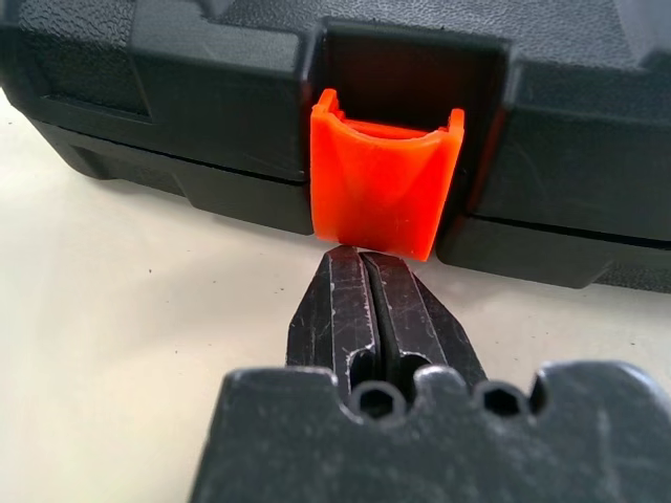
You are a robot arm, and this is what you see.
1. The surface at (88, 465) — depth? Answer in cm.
10.0
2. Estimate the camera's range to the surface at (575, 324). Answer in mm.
114
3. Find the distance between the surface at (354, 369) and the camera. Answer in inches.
2.4
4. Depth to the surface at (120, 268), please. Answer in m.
0.130
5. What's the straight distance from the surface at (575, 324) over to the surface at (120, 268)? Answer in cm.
13.6
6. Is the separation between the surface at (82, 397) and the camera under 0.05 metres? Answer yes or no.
no
